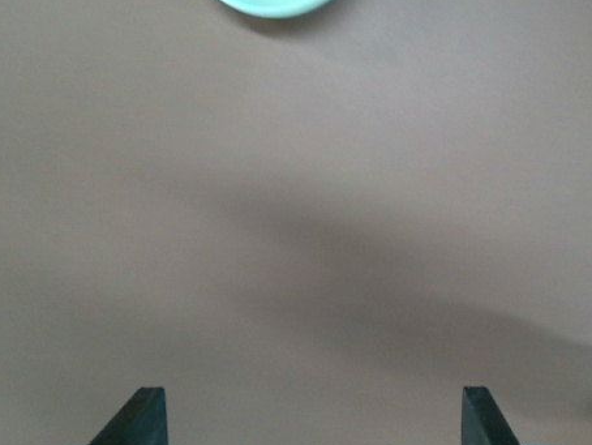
Find the distance between pixel (489, 58) and the camera.
a: 1108 mm
b: 231 mm
c: 657 mm
d: 389 mm
d
Work out how far pixel (432, 45) is from the camera's viewpoint.
a: 836 mm
b: 393 mm
c: 185 mm
b
Where along the depth axis is pixel (350, 157), counting from the camera?
a: 768 mm
b: 420 mm
b
From where this photo was taken, how far away is pixel (90, 422)?
a: 1045 mm
b: 502 mm
b
